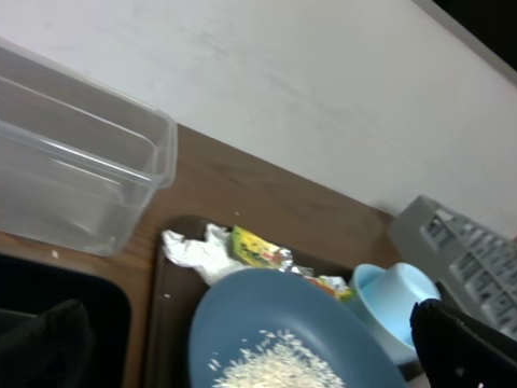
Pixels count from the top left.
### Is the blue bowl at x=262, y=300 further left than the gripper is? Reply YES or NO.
NO

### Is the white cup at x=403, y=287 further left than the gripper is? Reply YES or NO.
NO

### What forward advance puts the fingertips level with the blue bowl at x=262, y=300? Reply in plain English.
0.168 meters from the fingertips.

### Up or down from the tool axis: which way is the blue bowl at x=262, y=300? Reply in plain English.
You'd move down.

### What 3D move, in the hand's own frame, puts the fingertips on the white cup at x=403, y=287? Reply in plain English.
It's 0.163 meters right, 0.177 meters down and 0.217 meters forward.

